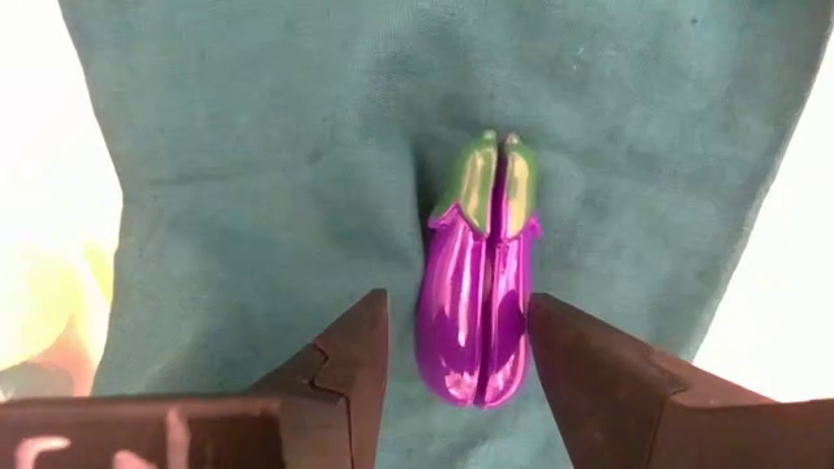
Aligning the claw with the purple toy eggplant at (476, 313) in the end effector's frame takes 6 millimetres to the right and 2 millimetres down.
